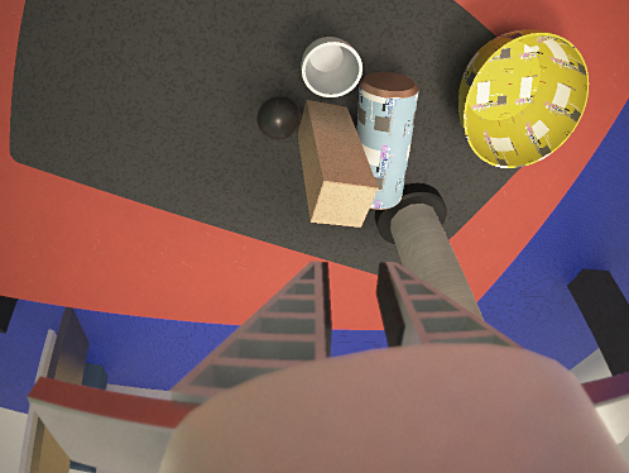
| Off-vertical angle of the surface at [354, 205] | 90 deg |
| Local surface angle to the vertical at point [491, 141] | 28 deg |
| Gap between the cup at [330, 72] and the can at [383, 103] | 0.4 inches |
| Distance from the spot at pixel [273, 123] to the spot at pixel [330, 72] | 2.8 inches |
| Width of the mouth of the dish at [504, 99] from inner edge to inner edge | 5.7 inches |
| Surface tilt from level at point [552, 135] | 76 deg |
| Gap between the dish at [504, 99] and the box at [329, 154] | 3.8 inches |
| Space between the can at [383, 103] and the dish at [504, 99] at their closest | 1.5 inches |
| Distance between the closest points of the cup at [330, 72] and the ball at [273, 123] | 1.0 inches |
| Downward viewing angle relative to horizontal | 43 deg |
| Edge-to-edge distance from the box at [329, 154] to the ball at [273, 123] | 0.2 inches |
